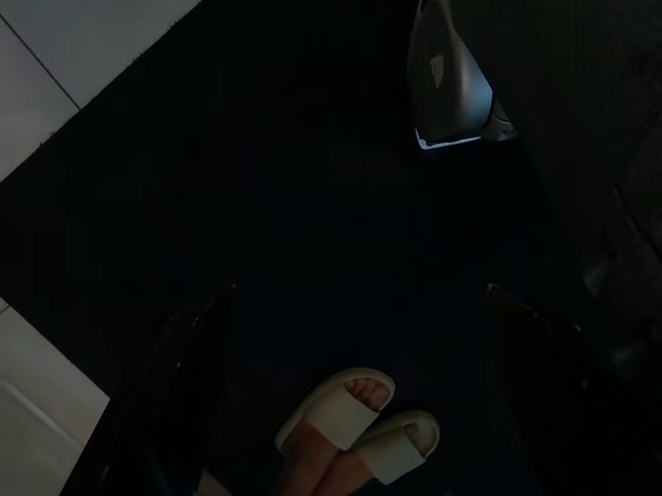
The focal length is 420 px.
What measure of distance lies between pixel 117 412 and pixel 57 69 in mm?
536

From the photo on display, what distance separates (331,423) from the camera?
1.904 feet

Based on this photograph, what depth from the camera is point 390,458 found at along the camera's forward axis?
606mm

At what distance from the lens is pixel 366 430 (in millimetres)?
617

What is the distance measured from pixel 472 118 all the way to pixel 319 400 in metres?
0.462

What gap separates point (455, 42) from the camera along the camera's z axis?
0.748ft

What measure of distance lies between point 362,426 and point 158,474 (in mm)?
567

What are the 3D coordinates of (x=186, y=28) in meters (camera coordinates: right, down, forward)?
(-0.161, -0.247, 0.458)

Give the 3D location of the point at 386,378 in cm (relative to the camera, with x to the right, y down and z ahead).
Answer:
(7.8, 18.3, 58.8)

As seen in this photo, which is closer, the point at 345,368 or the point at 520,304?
the point at 520,304

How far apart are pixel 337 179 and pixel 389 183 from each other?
0.062 metres

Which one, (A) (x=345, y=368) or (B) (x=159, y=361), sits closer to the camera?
(B) (x=159, y=361)

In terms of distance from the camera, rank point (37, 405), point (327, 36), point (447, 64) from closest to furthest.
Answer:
point (447, 64), point (327, 36), point (37, 405)

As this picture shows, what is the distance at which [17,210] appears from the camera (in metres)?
0.521

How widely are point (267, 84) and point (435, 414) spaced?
1.698 ft

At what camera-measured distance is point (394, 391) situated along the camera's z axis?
0.602 m

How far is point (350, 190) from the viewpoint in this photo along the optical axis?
1.655 ft

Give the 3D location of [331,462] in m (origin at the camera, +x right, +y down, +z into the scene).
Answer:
(0.000, 0.308, 0.599)

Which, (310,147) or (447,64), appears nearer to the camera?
(447,64)

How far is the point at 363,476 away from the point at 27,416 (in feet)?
1.623

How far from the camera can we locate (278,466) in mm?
653

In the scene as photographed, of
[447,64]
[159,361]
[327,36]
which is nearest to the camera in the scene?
[159,361]

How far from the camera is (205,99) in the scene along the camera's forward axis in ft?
1.581
